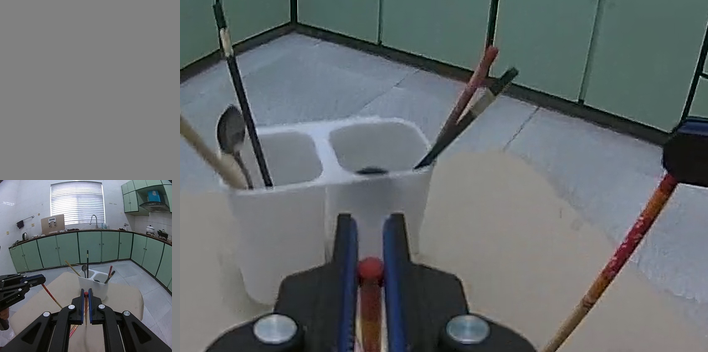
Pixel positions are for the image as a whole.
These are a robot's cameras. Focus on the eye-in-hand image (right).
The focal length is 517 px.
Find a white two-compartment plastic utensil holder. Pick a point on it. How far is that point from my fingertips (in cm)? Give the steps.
Where the fingertips would meet: at (367, 242), depth ≈ 13.1 cm
White two-compartment plastic utensil holder: at (283, 228), depth ≈ 33.8 cm
Ahead = object depth - fingertip depth = 33.8 - 13.1 = 20.7 cm
Right of the fingertips ≈ -5.7 cm
Down from the fingertips ≈ 4.6 cm
Total distance = sqrt(ahead^2 + right^2 + down^2) = sqrt(20.7^2 + (-5.7)^2 + 4.6^2) = 22.0 cm
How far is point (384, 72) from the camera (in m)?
1.954
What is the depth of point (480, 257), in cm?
42.7
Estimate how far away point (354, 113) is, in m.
1.662
